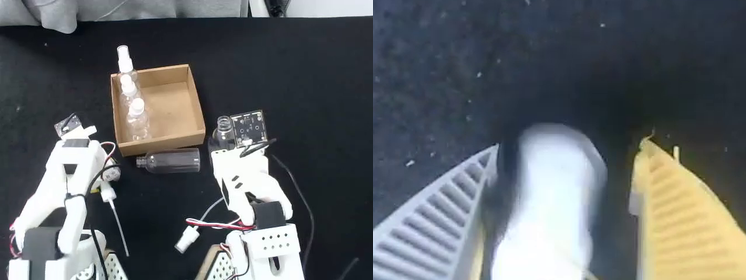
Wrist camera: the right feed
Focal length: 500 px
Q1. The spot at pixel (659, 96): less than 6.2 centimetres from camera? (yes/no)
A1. no

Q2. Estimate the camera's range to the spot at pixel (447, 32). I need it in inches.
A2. 5 inches

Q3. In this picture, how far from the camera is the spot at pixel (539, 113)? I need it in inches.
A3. 5 inches

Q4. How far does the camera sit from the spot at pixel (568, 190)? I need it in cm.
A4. 12 centimetres

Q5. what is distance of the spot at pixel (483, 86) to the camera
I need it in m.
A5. 0.12 metres

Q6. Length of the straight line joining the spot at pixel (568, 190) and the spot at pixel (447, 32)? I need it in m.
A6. 0.05 metres

